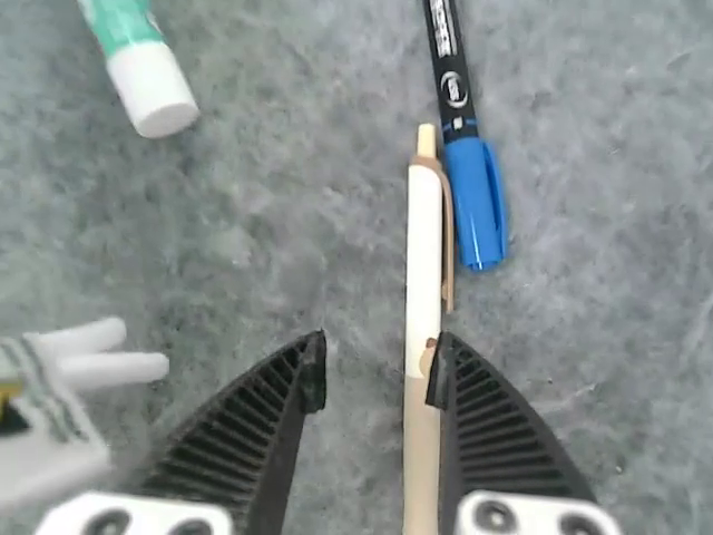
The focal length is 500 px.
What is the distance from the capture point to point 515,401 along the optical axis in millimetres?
105

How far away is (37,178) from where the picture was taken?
0.196 metres

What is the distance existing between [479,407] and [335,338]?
0.086m

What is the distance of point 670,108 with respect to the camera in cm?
19.4

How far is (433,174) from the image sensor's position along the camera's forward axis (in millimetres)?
179

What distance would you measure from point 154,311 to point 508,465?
0.145 metres

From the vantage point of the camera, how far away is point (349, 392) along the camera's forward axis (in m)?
0.180

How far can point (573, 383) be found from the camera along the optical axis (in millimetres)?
181

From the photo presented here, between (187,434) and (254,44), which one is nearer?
(187,434)

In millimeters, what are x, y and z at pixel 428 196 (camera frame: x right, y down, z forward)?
(22, -25, 178)

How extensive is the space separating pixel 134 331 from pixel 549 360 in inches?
6.00

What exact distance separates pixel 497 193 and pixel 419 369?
68 mm

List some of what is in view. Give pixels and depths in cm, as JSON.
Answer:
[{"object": "beige pen", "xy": [423, 256], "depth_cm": 17.5}, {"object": "blue-capped black marker", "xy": [467, 180], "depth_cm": 17.8}]

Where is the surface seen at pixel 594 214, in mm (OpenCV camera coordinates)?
(86, -20, 190)

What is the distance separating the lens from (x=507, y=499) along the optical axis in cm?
7.6

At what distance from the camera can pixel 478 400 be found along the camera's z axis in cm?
10.6

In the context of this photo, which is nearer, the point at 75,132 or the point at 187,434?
the point at 187,434

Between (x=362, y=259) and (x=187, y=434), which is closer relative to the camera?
(x=187, y=434)
